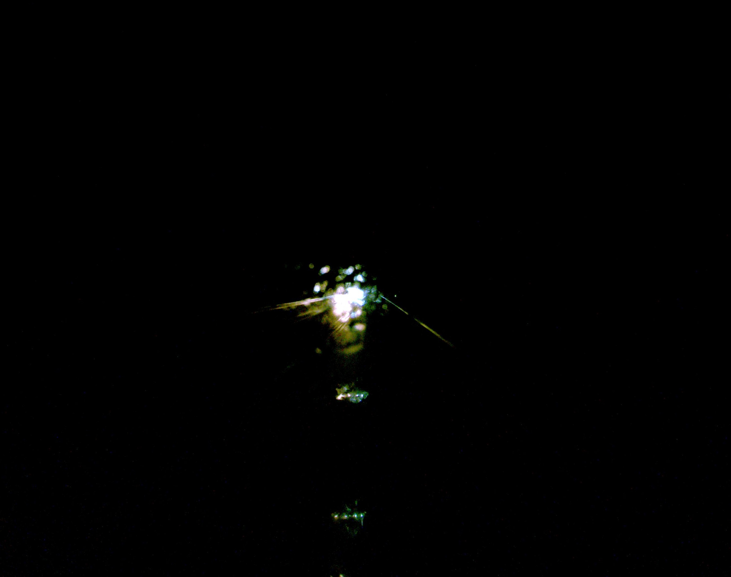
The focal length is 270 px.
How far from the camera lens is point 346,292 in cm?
3588

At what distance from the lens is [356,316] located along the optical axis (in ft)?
51.8

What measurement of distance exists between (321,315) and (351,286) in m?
19.8

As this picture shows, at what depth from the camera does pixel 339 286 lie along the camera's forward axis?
3575cm

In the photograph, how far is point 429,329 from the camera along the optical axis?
1024cm

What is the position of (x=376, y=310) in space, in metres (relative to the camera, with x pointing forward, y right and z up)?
(19.16, 0.43, -1.66)

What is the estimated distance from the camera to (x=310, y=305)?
2564 cm

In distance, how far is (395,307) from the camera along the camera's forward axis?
22.6 metres

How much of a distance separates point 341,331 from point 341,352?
3.25 meters

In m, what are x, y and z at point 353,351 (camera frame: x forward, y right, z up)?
(6.80, -0.44, -1.59)

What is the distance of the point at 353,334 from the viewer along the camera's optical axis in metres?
9.29

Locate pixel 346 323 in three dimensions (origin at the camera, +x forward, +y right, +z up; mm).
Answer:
(12562, -1105, -1657)

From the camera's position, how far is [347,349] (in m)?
7.00

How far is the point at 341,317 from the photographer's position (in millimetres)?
15166
